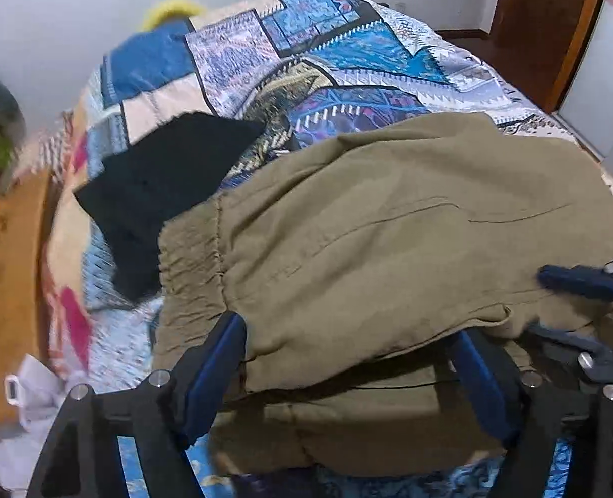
Question: Which is at less depth: point [216, 214] or point [459, 419]? Tell me briefly.
Answer: Of point [216, 214] and point [459, 419], the camera is closer to point [459, 419].

Question: Which is at less depth: point [113, 359] or point [433, 367]? Tell me briefly.
Answer: Of point [113, 359] and point [433, 367], the camera is closer to point [433, 367].

Question: Which is at less depth: point [206, 110] or point [146, 457]? Tell me briefly.
Answer: Of point [206, 110] and point [146, 457], the camera is closer to point [146, 457].

Question: Checking: how far is point [123, 343] from point [459, 419]? Use cm. Round it. Tell me briefly.
Answer: A straight line from point [123, 343] to point [459, 419] would be 29 cm long.

Question: How far back from the lens is point [123, 343]? Use cm. Round it. Tell me briefly.
Answer: From where the picture was taken, point [123, 343] is about 25 cm away.

Question: Taking depth into account, what's the distance between point [113, 359] and point [206, 110]? Use cm. Round it. Tell me briefly.
Answer: The segment joining point [113, 359] and point [206, 110] has a length of 42 cm.

